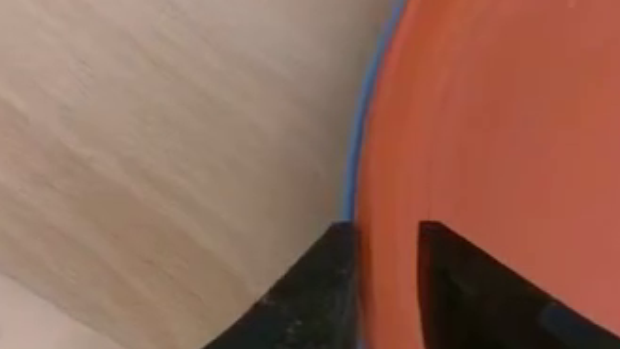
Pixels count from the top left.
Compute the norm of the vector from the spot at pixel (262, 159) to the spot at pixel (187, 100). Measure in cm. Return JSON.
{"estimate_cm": 2}
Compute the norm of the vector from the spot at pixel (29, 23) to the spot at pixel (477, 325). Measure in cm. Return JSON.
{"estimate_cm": 11}
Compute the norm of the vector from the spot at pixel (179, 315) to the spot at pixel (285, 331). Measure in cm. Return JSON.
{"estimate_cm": 8}
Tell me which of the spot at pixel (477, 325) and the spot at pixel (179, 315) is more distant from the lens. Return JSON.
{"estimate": "spot at pixel (179, 315)"}
